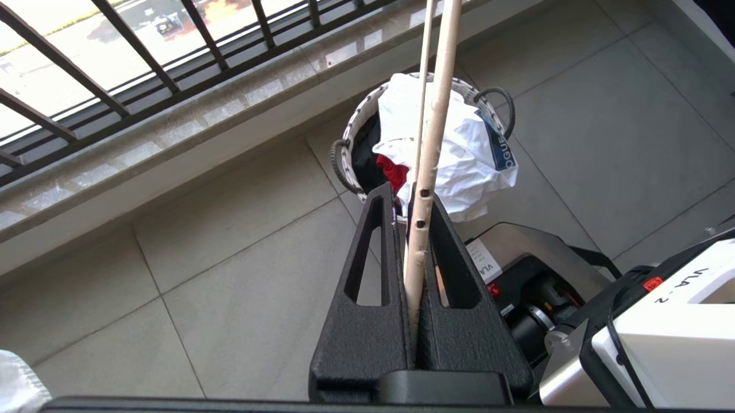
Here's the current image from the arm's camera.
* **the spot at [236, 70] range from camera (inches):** 36.0
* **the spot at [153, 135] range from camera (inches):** 36.0
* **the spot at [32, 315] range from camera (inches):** 41.4
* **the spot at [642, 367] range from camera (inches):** 13.8
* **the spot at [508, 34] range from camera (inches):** 51.4
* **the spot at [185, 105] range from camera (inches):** 36.5
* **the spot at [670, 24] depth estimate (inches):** 51.9
